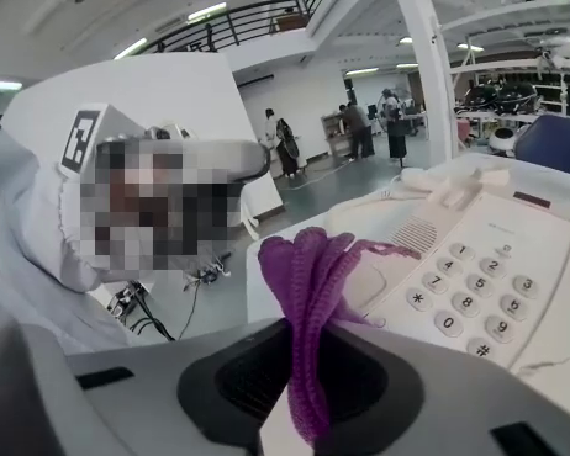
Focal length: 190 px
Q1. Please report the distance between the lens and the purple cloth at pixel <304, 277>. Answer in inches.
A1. Approximately 3.8 inches.

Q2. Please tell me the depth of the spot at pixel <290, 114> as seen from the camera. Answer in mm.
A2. 3988 millimetres, roughly.

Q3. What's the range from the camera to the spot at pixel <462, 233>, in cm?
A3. About 12.2 centimetres from the camera.

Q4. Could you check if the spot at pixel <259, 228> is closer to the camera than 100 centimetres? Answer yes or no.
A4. No.

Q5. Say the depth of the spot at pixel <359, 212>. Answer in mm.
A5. I'd say 333 millimetres.

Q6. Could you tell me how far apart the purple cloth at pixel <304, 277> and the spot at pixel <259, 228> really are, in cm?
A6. roughly 233.0 centimetres

